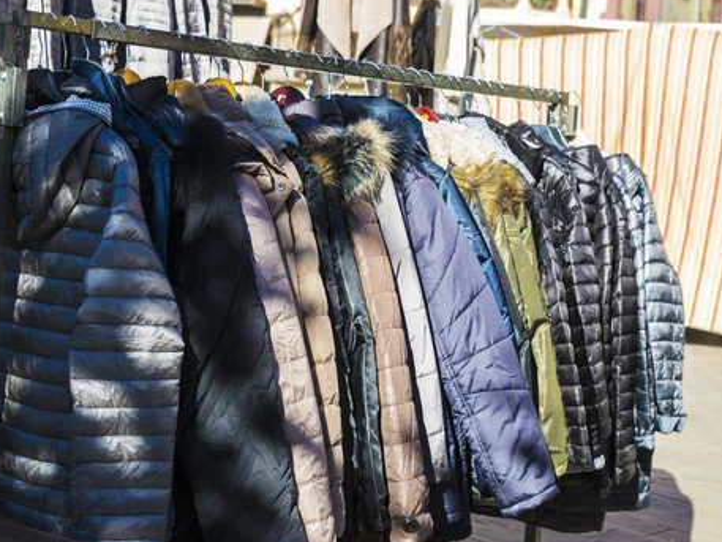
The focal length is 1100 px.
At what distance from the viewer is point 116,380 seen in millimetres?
2163

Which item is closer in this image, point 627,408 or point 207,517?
point 207,517

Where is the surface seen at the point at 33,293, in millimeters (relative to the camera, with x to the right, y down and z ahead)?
(-702, 48, 2348)

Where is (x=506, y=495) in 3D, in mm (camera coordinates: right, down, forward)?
(377, 582, 2881)

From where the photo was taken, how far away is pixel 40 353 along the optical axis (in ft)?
7.70

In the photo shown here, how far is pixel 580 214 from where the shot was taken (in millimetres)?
3443

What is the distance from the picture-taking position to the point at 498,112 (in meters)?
9.46

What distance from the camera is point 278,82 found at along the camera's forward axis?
14.4 meters

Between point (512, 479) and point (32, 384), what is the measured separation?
1258 millimetres

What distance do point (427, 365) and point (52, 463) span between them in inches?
37.7

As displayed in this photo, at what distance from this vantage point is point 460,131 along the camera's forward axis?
3331mm

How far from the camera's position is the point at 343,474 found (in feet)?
8.63

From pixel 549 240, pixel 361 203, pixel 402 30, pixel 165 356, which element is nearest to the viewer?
pixel 165 356

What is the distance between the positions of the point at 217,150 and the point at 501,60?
322 inches

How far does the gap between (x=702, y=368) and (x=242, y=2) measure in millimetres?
9998

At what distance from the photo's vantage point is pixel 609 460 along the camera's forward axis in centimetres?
355

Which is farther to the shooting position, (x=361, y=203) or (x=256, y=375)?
(x=361, y=203)

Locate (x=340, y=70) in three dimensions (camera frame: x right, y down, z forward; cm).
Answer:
(-6, -55, 303)

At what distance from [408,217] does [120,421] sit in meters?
1.01

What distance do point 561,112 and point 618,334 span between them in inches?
40.3

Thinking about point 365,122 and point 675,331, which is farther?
point 675,331

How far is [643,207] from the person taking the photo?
3.76 m

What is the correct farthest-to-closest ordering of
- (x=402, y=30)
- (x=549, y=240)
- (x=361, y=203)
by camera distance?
(x=402, y=30)
(x=549, y=240)
(x=361, y=203)
